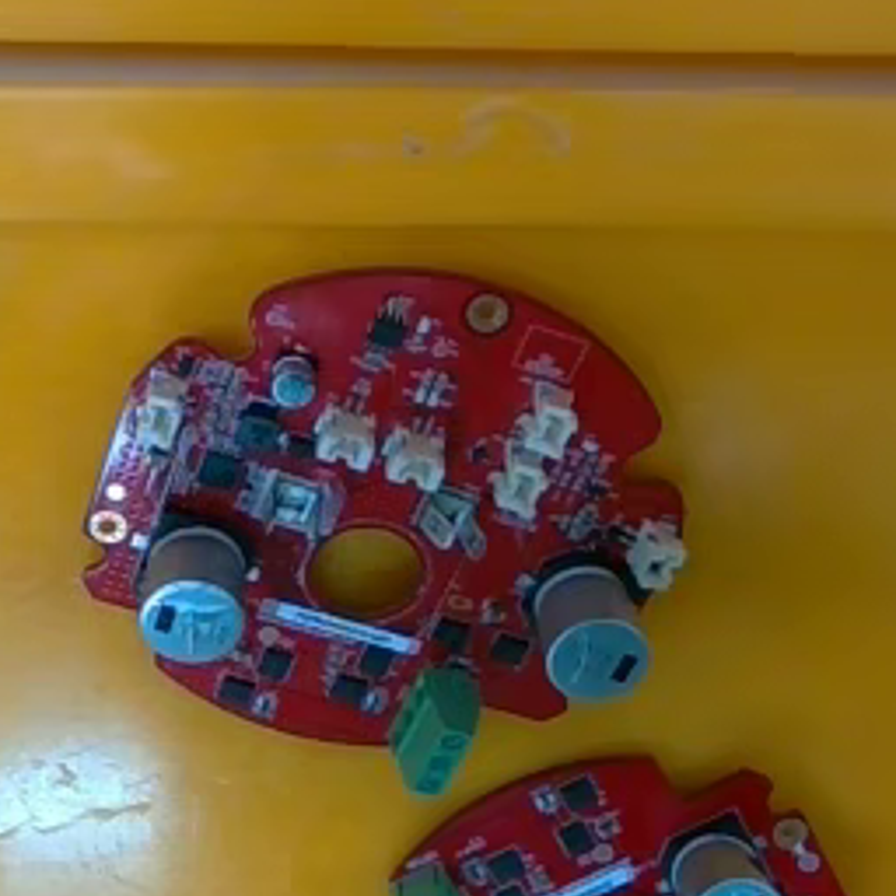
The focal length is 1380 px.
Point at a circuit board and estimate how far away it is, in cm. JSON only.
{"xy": [491, 439], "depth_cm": 20.9}
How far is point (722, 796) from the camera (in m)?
0.247
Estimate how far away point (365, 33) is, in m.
0.139
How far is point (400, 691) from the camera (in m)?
0.236
